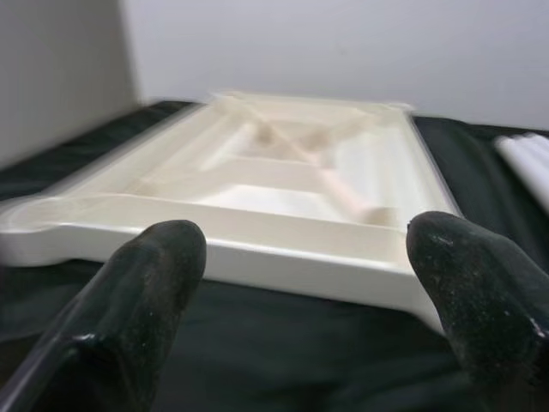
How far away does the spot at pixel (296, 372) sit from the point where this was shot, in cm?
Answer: Roughly 18.4 cm.
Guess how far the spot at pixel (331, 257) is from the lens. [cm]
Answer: Roughly 21.8 cm.
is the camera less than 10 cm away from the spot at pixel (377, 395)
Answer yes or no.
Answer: No.
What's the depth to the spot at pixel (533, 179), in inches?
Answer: Roughly 15.6 in.
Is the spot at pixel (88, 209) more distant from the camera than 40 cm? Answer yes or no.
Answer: No.
